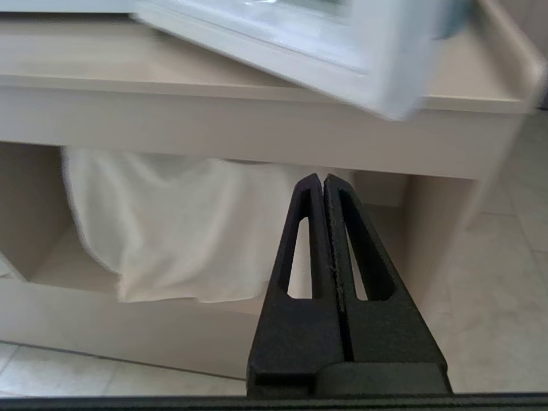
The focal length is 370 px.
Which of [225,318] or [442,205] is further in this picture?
[225,318]

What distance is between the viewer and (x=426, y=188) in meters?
0.68

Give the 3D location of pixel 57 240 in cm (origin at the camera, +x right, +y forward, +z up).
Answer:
(-50.8, 90.9, -8.1)

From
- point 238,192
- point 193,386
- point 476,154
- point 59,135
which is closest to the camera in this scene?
point 476,154

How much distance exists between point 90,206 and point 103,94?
358mm

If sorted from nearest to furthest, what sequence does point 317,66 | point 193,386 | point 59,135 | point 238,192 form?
point 317,66 → point 59,135 → point 238,192 → point 193,386

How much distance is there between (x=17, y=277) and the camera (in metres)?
0.82

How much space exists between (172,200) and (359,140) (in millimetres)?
392

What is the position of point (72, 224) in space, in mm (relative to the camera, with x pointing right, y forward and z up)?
(-490, 941, -46)

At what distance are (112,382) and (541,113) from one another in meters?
2.07

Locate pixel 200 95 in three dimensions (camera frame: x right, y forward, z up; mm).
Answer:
(-79, 409, 118)

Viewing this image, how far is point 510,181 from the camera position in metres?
1.47

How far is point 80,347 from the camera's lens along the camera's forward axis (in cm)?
107.4

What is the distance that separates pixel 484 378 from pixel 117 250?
102.6cm

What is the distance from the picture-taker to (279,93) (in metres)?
0.39

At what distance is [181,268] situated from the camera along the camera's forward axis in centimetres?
75.4

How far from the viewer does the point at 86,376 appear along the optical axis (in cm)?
108.7

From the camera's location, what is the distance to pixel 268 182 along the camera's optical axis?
610 mm

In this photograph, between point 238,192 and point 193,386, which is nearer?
point 238,192

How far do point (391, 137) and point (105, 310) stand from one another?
2.460ft

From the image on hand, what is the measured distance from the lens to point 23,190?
31.59 inches

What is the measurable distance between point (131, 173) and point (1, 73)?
25.3 cm

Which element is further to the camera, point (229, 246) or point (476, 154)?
point (229, 246)
